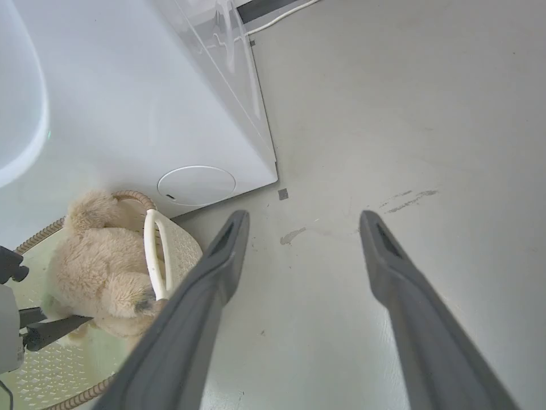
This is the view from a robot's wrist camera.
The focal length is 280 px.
Is point <371, 140> farther from the camera than the basket @ <181, 251>, or is it the other way around?
(A) point <371, 140>
(B) the basket @ <181, 251>

(A) point <371, 140>

Check: the round panel @ <195, 184> nearer than 290 millimetres to camera?
(A) Yes
(B) No

(B) No

Work out how far the washing machine @ <133, 102> is from the camera's viewpoint.
(A) 288 millimetres
(B) 133 millimetres

(A) 288 millimetres

Camera distance of the toy @ <98, 267>?
(A) 682 millimetres
(B) 154 millimetres
(C) 324 millimetres
(D) 73 millimetres

(C) 324 millimetres

